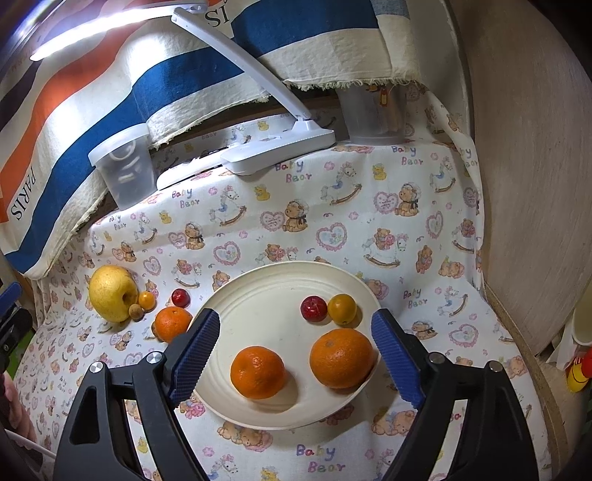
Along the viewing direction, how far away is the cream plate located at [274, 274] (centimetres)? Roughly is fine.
28 cm.
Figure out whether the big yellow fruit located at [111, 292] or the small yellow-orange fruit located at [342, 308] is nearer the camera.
The small yellow-orange fruit.
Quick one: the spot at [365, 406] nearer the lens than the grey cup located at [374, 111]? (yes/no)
Yes.
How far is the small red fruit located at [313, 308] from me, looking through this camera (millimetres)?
219 mm.
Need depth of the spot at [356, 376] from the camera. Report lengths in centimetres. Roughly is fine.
14 cm.
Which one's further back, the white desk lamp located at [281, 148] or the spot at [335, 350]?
The white desk lamp located at [281, 148].
